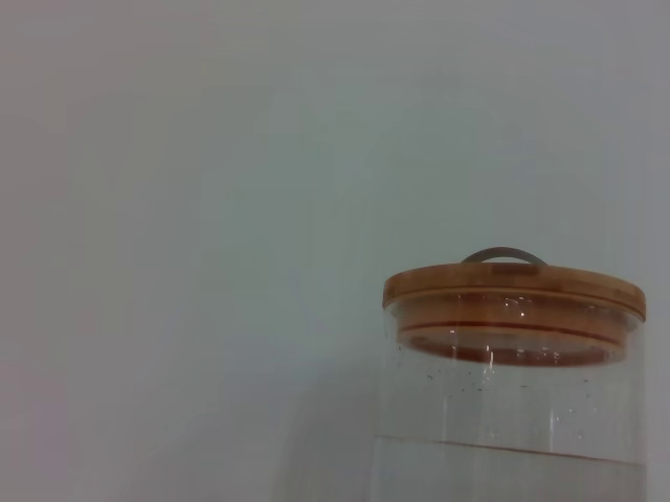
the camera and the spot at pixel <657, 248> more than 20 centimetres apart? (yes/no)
yes
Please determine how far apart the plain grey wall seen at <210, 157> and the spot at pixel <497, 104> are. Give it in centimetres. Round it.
24 centimetres
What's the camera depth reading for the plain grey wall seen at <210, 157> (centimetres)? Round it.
50 centimetres
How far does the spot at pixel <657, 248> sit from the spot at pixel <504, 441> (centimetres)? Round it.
27 centimetres
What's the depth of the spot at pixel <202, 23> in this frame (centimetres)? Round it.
54 centimetres
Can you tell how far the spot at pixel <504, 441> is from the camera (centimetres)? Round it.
32 centimetres
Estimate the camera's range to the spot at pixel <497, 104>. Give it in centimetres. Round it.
53 centimetres
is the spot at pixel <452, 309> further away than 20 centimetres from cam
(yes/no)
yes
